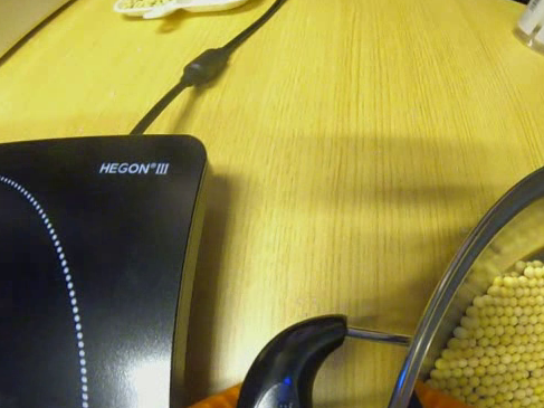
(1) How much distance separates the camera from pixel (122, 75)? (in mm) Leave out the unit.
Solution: 260
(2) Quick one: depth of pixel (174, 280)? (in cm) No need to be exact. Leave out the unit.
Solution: 11
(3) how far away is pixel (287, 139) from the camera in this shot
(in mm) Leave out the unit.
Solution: 211
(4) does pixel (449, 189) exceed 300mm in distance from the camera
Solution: no
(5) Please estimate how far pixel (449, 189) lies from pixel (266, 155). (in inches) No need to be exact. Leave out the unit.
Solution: 4
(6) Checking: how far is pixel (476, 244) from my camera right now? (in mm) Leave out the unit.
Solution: 104
